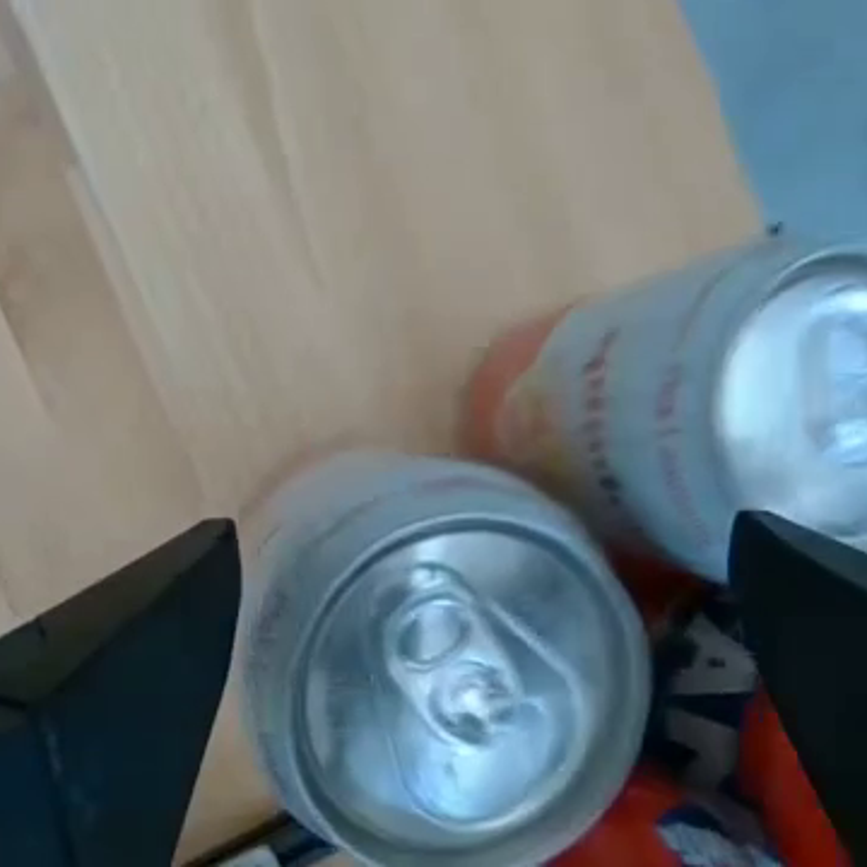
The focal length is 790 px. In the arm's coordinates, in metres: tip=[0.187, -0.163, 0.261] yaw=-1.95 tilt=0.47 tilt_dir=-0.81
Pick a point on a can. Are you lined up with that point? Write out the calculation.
Can: at (762, 384)
Going straight down, the gripper lands at: (312, 505)
Offset right in the picture ~ 0.047 m
Offset up in the picture ~ 0.026 m
Picture right, in the arm's axes = (cos(yaw), sin(yaw)) = (cos(-1.95), sin(-1.95)) = (-0.370, -0.929)
Picture up, in the arm's axes = (-sin(yaw), cos(yaw)) = (0.929, -0.370)
Move = offset right * picture right + offset up * picture up = 0.047 * (-0.370, -0.929) + 0.026 * (0.929, -0.370) = (0.007, -0.053) m
Target = tip + move = (0.187, -0.163) + (0.007, -0.053) = (0.194, -0.216) m
Distance to move = sqrt(0.007**2 + (-0.053)**2) = 0.053 m
Lined up (within 0.02 m)? 0.053 >= 0.02, so no
